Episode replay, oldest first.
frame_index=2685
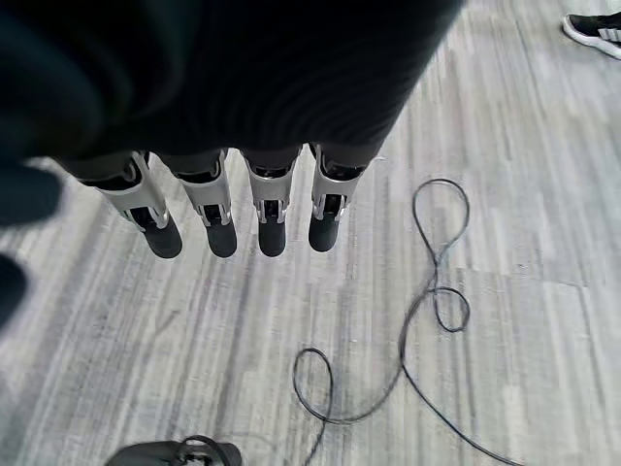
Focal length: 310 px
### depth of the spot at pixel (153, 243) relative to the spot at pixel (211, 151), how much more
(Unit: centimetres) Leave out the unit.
7.0

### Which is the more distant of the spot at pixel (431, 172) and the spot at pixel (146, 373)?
spot at pixel (431, 172)

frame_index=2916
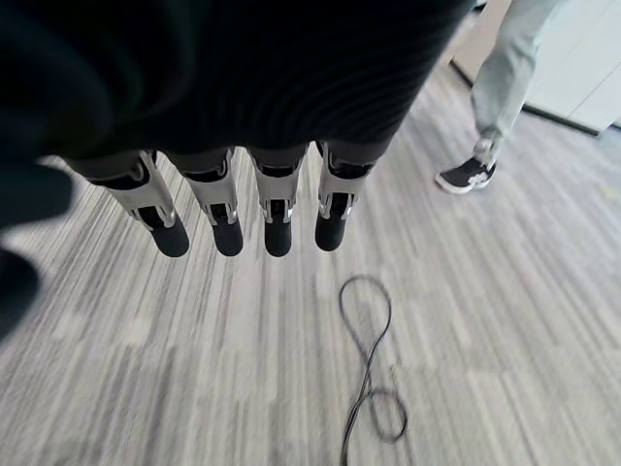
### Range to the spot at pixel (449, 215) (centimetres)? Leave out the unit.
94.7

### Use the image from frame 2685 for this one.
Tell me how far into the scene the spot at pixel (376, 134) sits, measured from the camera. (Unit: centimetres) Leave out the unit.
6.9

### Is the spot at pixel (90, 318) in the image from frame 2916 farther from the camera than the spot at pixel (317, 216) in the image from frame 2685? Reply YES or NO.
YES.

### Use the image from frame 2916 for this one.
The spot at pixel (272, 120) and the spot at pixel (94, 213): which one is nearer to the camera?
spot at pixel (272, 120)

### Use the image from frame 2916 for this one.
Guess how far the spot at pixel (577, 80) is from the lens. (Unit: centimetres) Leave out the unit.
167.6

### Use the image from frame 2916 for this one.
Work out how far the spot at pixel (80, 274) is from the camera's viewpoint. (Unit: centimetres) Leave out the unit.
55.0

